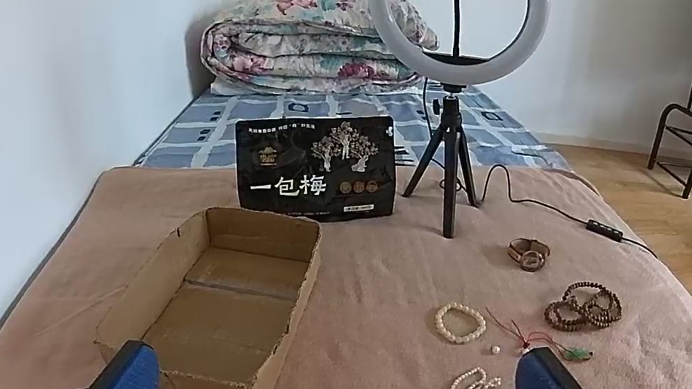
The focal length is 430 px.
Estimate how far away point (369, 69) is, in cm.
131.6
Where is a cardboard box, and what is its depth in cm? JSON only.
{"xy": [219, 300], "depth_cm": 48.7}
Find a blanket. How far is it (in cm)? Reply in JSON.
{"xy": [296, 40], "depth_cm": 125.3}
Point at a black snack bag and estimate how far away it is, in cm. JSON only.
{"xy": [324, 169], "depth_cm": 63.8}
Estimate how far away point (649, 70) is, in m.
1.73
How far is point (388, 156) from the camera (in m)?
0.64
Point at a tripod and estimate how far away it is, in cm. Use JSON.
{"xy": [449, 132], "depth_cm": 61.8}
